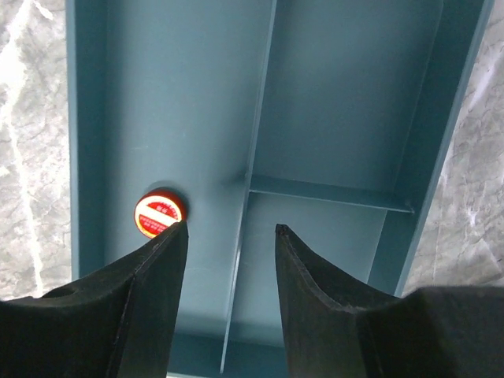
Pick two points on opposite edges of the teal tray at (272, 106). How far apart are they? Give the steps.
True span ≈ 15.6 cm
Opposite edges: (72, 188), (434, 188)
Span in pixels = 434 − 72 = 362 px
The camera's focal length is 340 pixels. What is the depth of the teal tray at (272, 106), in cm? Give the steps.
Depth = focal length × true span / span in pixels = 340 × 15.6 / 362 = 14.7 cm
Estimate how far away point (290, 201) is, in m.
0.177
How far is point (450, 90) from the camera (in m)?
0.136
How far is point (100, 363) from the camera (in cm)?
6.3
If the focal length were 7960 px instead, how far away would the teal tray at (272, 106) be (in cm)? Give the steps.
Depth = focal length × true span / span in pixels = 7960 × 15.6 / 362 = 343.0 cm
